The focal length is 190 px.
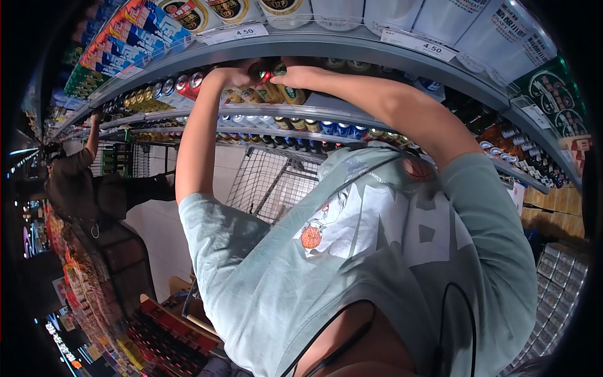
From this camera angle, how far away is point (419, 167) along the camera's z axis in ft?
0.953

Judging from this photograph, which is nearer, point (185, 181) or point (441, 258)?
point (441, 258)

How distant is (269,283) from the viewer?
0.206 m

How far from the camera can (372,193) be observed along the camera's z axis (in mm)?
273

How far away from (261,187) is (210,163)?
71.2 centimetres

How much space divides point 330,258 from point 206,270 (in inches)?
6.80

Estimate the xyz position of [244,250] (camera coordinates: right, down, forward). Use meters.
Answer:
(-0.089, 0.084, 0.274)

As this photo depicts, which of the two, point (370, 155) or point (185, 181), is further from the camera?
point (370, 155)

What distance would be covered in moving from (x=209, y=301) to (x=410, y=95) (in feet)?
1.235

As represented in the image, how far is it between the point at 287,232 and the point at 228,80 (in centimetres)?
31.1

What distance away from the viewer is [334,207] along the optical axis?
25.2 cm

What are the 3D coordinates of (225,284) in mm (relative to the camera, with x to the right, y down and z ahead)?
(-101, 115, 216)

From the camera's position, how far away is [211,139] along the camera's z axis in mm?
322

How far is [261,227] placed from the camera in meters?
0.333

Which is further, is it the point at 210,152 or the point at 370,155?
the point at 370,155

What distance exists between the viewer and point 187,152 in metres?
0.294

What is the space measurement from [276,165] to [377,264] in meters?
0.893

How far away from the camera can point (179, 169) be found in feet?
0.974

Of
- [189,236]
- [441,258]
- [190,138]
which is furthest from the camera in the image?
[190,138]

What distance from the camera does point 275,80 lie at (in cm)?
37.7

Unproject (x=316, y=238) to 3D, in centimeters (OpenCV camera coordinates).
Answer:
(1.7, 5.4, 23.6)

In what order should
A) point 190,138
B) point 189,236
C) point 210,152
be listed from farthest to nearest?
point 210,152, point 190,138, point 189,236

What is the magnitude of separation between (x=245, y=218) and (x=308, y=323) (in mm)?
210
